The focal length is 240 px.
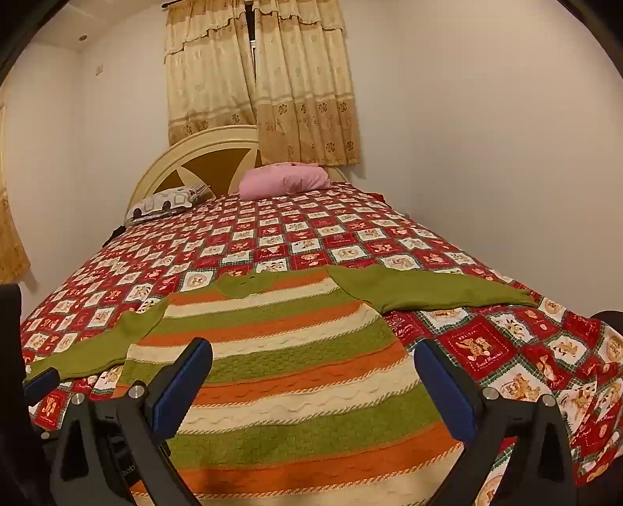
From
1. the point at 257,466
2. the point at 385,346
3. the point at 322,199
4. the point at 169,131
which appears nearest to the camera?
the point at 257,466

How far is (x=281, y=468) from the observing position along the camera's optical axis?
6.22 inches

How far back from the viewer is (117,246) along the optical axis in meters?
1.01

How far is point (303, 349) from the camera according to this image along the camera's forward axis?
309mm

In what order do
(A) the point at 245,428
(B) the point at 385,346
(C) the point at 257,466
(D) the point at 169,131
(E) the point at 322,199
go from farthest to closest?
(D) the point at 169,131, (E) the point at 322,199, (B) the point at 385,346, (A) the point at 245,428, (C) the point at 257,466

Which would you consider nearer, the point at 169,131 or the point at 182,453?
the point at 182,453

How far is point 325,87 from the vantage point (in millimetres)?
1582

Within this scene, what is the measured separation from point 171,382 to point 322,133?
1.91 metres

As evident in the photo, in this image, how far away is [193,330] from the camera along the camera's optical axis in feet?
1.20

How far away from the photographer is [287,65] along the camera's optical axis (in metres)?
1.47

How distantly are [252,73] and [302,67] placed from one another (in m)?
0.38

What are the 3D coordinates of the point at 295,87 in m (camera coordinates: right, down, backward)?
(-0.120, -1.271, -1.555)

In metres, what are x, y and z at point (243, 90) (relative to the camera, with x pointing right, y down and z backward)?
(-0.516, -1.266, -1.530)

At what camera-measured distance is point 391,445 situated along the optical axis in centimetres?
16.8

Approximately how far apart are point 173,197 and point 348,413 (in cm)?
162.2

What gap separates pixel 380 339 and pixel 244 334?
202 millimetres

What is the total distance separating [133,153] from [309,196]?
5.335ft

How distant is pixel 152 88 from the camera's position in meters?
1.37

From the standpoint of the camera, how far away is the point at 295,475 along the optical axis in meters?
0.15

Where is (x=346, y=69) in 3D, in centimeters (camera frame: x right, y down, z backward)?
(27.6, -148.5, -155.0)

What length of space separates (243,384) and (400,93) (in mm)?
2295

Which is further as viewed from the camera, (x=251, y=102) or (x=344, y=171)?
(x=344, y=171)

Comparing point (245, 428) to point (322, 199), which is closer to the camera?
point (245, 428)
